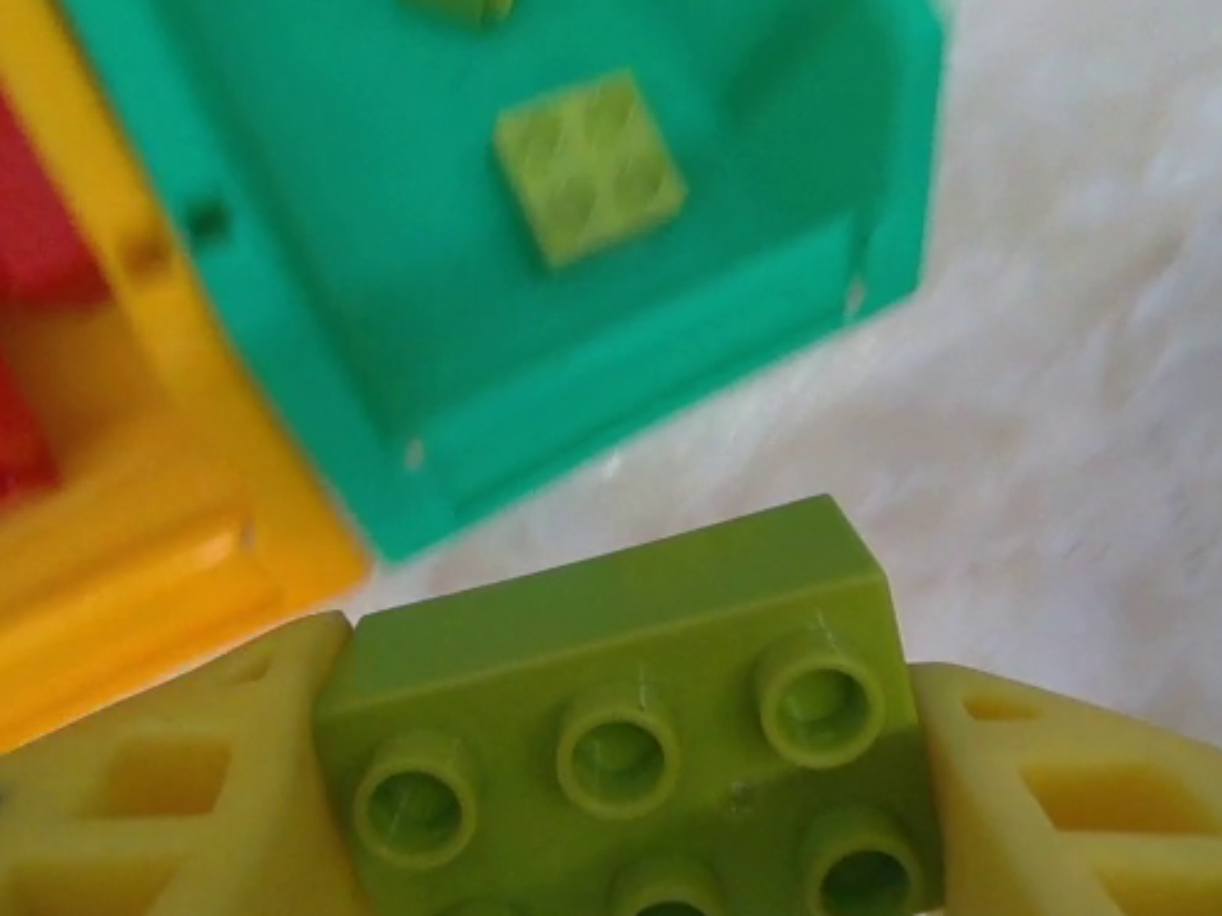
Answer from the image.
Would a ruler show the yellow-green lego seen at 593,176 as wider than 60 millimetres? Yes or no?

No

